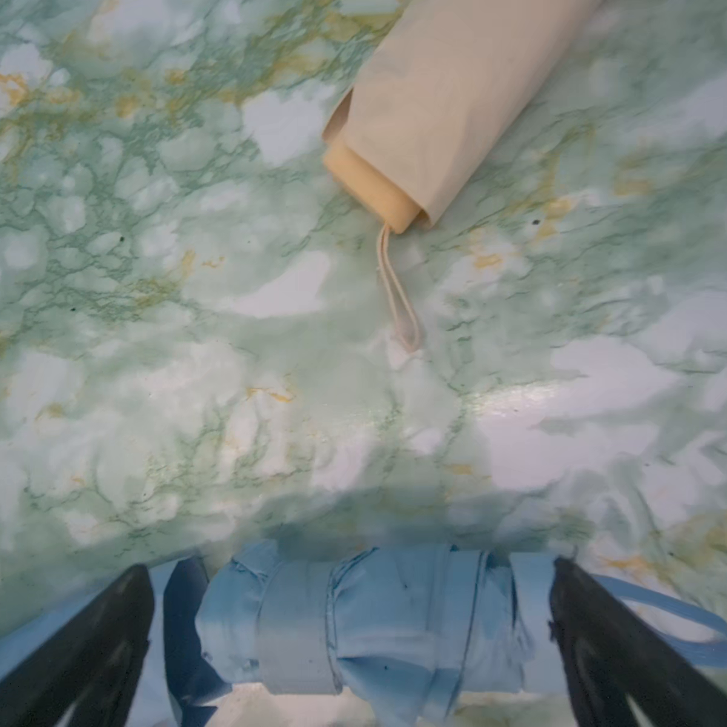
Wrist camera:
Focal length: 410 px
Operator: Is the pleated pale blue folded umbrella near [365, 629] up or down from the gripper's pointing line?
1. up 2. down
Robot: 2.
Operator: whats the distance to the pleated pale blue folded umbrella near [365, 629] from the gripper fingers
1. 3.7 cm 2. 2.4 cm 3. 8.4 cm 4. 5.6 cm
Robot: 3.
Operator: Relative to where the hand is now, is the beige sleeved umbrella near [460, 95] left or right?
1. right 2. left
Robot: 1.
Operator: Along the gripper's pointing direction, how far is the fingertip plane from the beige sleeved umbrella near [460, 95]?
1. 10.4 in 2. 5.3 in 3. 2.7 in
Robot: 2.
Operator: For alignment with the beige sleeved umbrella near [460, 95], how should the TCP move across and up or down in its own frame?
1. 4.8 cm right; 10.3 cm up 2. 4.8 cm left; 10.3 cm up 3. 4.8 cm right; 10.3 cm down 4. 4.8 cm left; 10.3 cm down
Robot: 1.
